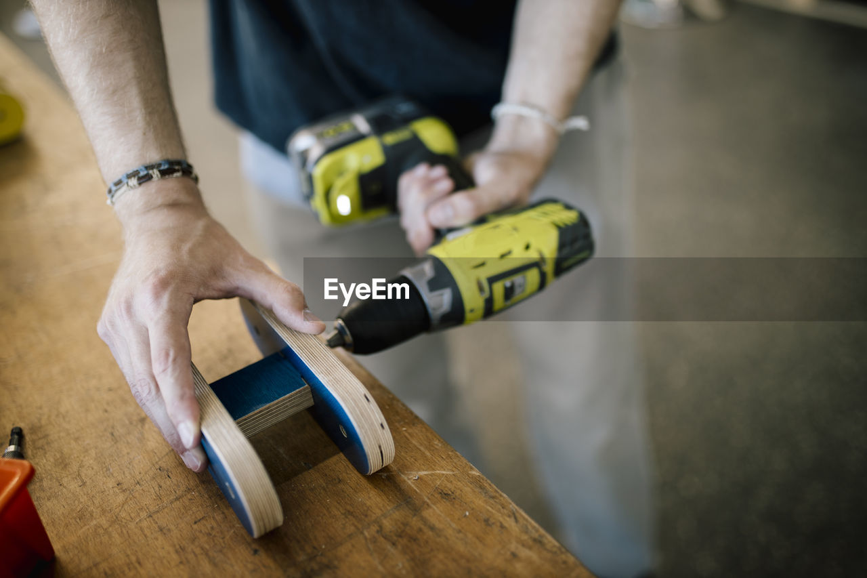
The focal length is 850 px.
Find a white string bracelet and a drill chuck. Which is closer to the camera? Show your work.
White string bracelet: pixel (541, 116), depth ≈ 70.8 cm
Drill chuck: pixel (381, 322), depth ≈ 54.8 cm
Compare the depths: 54.8 < 70.8
Closer: drill chuck
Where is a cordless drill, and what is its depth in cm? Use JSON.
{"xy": [460, 256], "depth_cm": 57.6}
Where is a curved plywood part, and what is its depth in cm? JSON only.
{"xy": [336, 396], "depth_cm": 47.6}
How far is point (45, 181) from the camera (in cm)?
79.6
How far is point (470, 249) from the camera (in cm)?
58.1
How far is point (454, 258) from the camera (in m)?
0.576
